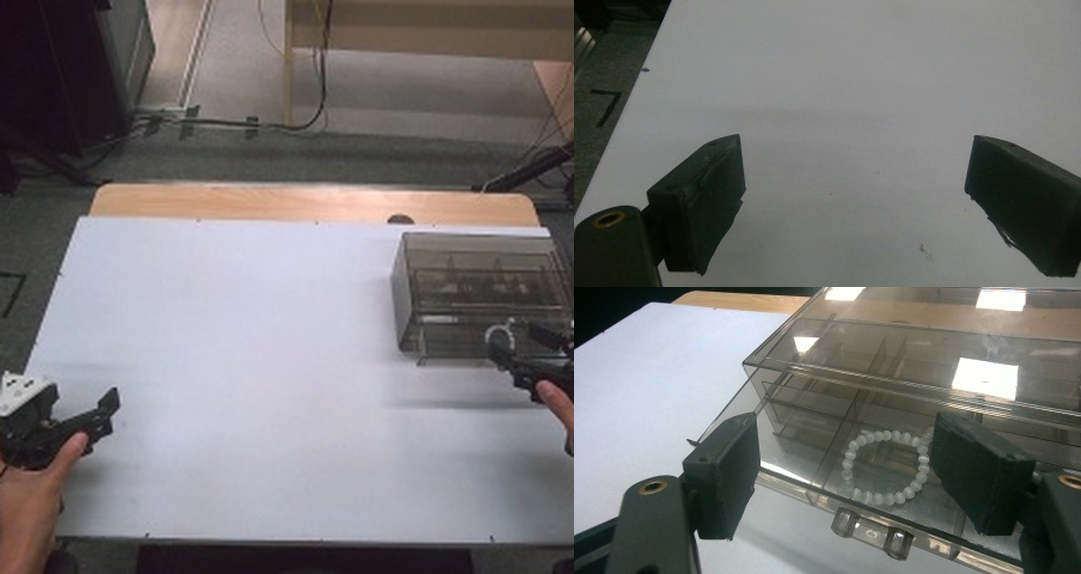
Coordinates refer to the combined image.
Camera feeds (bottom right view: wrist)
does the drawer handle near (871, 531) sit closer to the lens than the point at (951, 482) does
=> no
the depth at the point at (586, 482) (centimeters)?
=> 27
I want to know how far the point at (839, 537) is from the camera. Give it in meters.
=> 0.20
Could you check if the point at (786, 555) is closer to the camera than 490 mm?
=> yes
